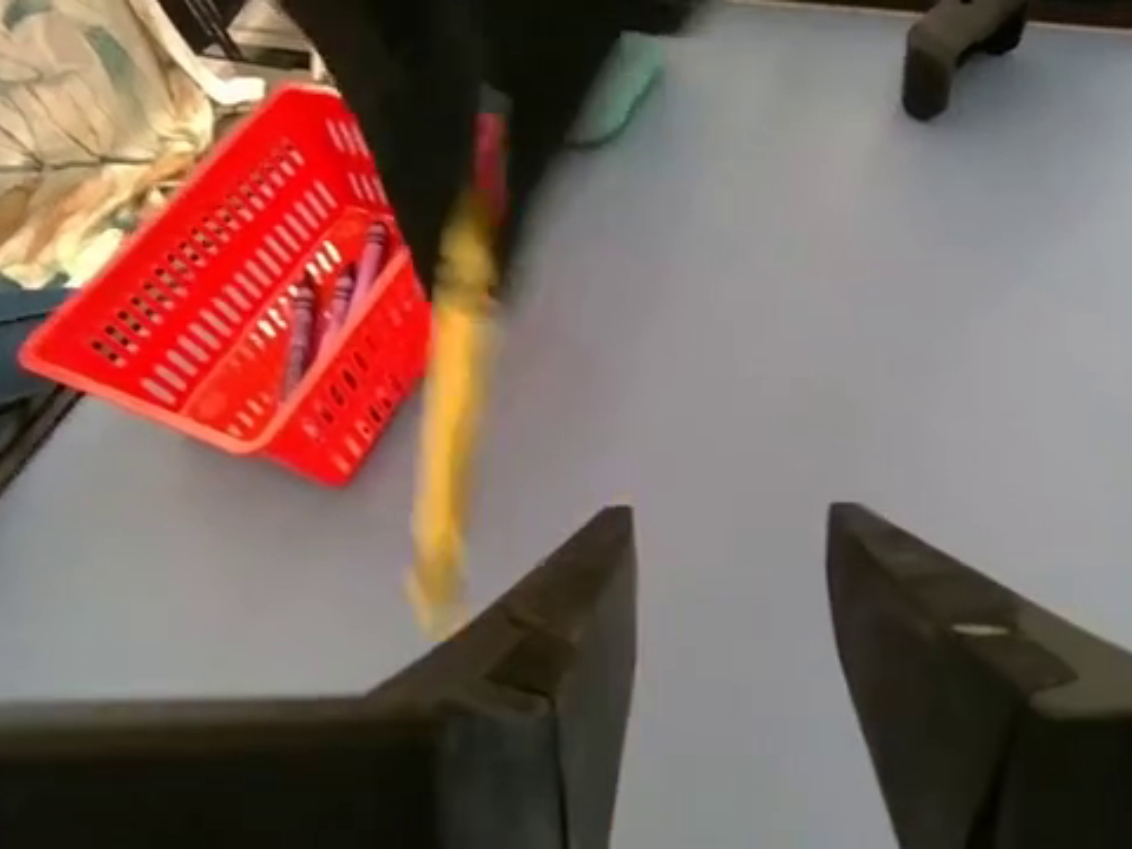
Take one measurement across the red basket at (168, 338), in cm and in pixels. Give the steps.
Physical size ≈ 11.8 cm
Edge pixels: (163, 213), (381, 428)
Apparent size = √((381 − 163)² + (428 − 213)²) = 306 px
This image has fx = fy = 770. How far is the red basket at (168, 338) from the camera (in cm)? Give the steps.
Depth = focal length × physical size / apparent size = 770 × 11.8 / 306 = 29.7 cm
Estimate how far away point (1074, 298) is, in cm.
27.5
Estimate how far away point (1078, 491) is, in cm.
23.8
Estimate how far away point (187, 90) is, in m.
1.810
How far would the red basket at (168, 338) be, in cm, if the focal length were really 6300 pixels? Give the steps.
Depth = focal length × physical size / apparent size = 6300 × 11.8 / 306 = 242.9 cm
